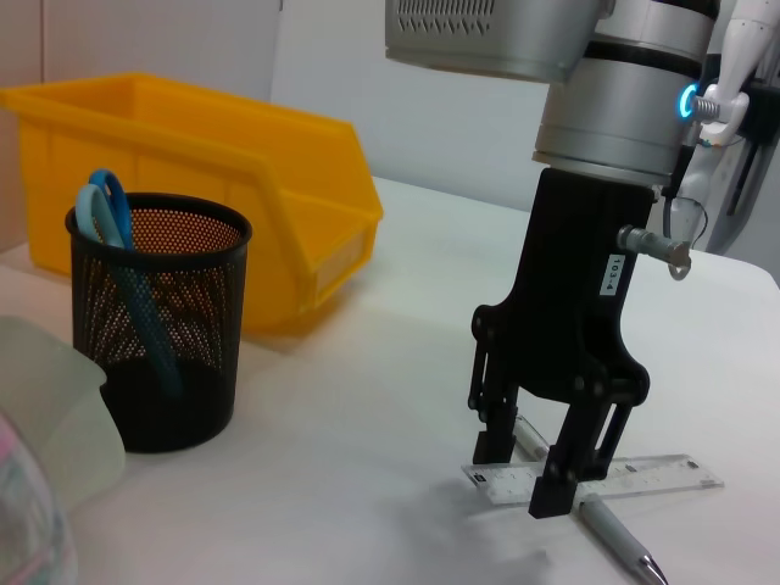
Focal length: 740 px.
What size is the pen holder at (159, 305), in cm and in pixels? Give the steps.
Physical span ≈ 12.9 cm
Edge pixels: (158, 194), (158, 451)
Span in the image = 451 - 194 = 257 px
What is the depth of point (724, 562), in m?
0.351
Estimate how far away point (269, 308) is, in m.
0.460
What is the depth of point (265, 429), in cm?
38.9
